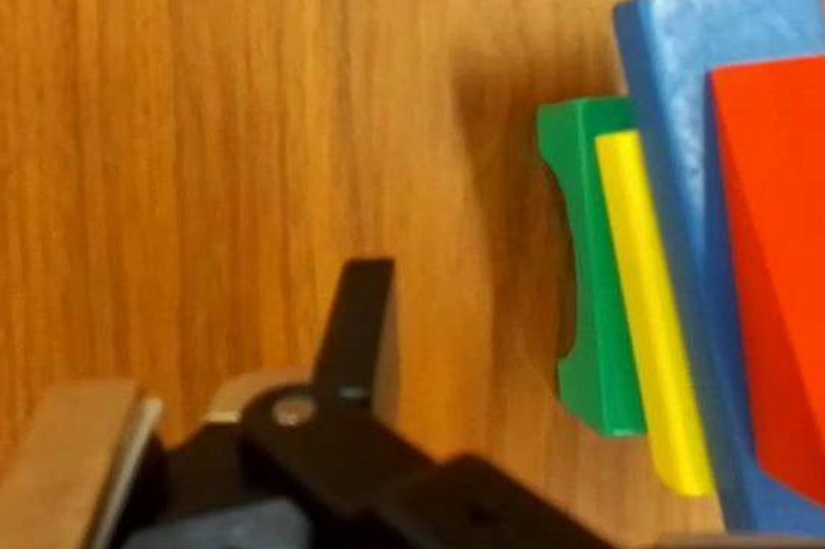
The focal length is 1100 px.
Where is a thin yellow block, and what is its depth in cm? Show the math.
Pixel: (657, 305)
Edges: (610, 132), (689, 497)
Size in pixels = sqrt((689 - 610)^2 + (497 - 132)^2) = 373 px
Real size: about 6.3 cm
Distance = focal length * real size / size in pixels = 1100 * 6.3 / 373 = 18.6 cm
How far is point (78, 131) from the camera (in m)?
0.205
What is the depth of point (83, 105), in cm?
20.5
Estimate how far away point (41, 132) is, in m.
0.204
